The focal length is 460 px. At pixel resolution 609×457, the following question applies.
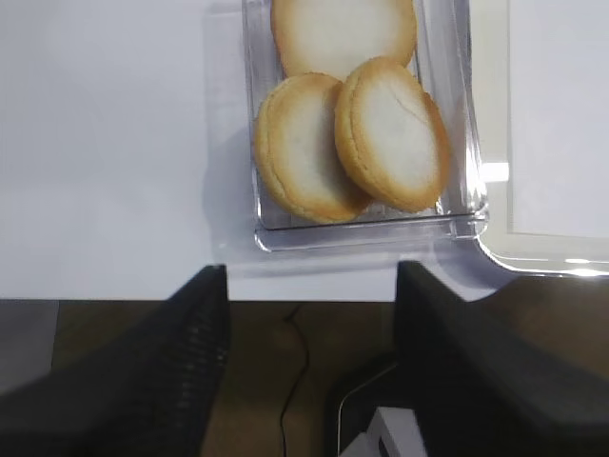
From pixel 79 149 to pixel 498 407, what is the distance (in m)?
0.336

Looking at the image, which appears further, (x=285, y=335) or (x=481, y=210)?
(x=285, y=335)

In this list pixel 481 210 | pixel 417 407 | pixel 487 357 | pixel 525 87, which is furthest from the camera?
pixel 525 87

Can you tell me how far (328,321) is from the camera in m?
1.079

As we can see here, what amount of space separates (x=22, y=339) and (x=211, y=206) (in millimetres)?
861

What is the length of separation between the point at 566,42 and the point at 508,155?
0.306 ft

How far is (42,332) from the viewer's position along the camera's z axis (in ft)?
3.373

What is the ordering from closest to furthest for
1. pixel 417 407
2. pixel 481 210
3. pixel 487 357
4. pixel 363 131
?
pixel 487 357, pixel 417 407, pixel 363 131, pixel 481 210

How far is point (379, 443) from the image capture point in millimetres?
844

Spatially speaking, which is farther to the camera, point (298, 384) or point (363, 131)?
point (298, 384)

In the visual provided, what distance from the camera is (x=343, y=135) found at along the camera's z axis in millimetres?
254

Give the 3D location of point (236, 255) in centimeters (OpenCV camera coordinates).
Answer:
(-4.7, 3.3, 31.4)

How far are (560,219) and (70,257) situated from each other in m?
0.327

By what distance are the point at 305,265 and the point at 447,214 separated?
9.8cm

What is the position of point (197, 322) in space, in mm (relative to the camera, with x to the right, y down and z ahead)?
(-21, 23, 93)

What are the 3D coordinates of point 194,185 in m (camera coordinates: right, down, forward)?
(-0.077, -0.015, 0.325)

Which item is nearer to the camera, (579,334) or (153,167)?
(153,167)

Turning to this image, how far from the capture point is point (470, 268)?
0.999 ft

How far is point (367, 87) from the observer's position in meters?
0.266

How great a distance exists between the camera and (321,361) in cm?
106.3

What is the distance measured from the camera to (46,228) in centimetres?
32.3

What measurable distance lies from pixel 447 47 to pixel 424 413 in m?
0.292

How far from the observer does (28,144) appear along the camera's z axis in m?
0.336
